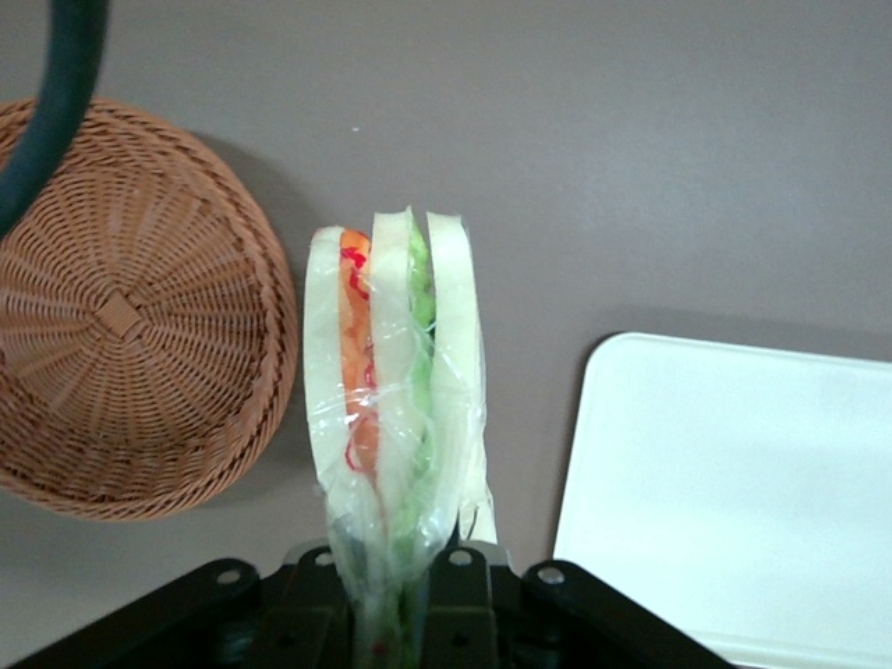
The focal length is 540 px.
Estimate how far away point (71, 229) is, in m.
0.392
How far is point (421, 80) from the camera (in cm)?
37.9
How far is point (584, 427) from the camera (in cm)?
41.7
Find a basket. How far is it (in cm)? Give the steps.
Position in the image: (149, 307)
Opposite edges: (148, 116), (148, 517)
Size in pixels = 517 - 116 = 401 px
Physical size ≈ 27.8 cm
Depth = focal length × physical size / size in pixels = 540 × 27.8 / 401 = 37.4 cm
